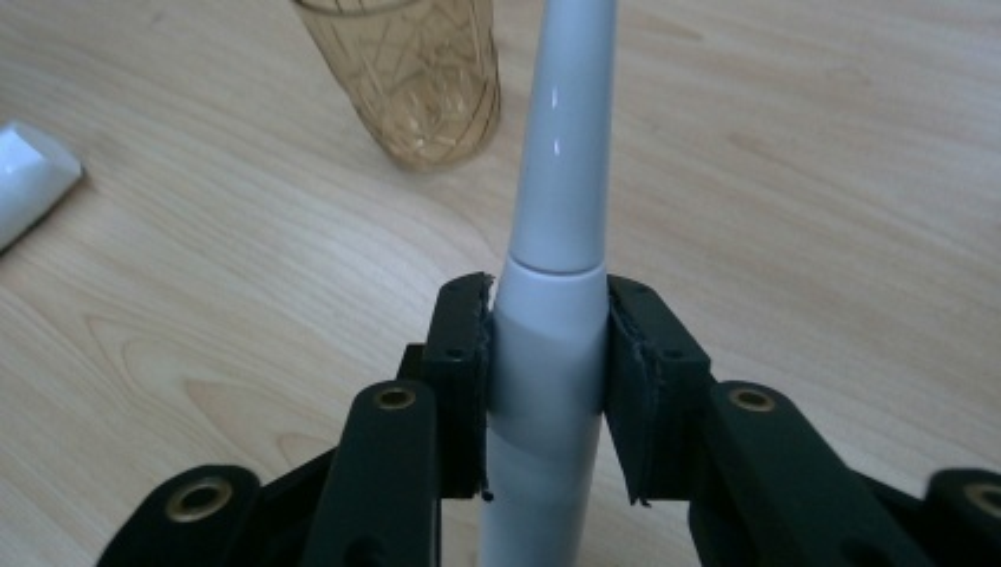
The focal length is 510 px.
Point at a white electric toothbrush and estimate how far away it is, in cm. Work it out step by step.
Position in the image: (551, 308)
Edges: (500, 280), (604, 286)
Size in the image = sqrt((604 - 500)^2 + (286 - 280)^2) = 104 px
Physical size: about 1.8 cm
Depth = focal length * physical size / size in the image = 510 * 1.8 / 104 = 8.8 cm
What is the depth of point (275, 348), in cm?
23.9
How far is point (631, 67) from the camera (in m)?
0.271
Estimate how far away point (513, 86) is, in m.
0.276
